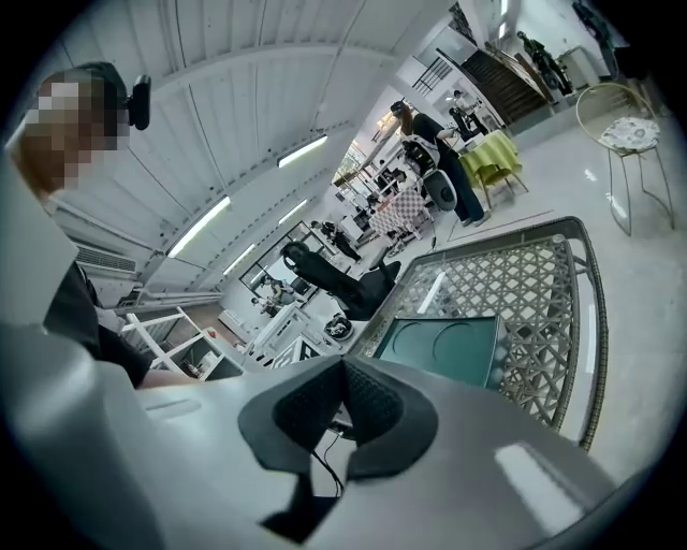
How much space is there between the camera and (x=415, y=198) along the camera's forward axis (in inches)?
94.99

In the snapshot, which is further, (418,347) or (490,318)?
(418,347)

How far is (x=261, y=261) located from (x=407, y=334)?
15.188ft

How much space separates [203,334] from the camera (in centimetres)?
181.9

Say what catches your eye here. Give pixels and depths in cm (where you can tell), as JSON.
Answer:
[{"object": "green container", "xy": [440, 346], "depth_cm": 25.8}, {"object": "mesh cart", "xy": [536, 289]}]

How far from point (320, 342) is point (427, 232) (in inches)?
90.73

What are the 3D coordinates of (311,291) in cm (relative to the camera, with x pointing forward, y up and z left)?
(538.1, -55.0, 109.6)

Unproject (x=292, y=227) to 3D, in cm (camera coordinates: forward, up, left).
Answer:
(441.7, 137.9, 148.2)

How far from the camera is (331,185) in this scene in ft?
15.696

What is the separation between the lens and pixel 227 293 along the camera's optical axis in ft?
13.035

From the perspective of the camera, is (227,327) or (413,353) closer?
(413,353)

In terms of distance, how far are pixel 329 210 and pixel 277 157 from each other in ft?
7.977

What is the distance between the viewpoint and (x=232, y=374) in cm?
179.9

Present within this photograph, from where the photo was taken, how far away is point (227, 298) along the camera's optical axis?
13.003 ft

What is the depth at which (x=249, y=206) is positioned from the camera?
3125 millimetres

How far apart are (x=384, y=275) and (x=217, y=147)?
246.7cm

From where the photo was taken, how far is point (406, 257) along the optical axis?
238.8 centimetres

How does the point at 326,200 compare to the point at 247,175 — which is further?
the point at 326,200
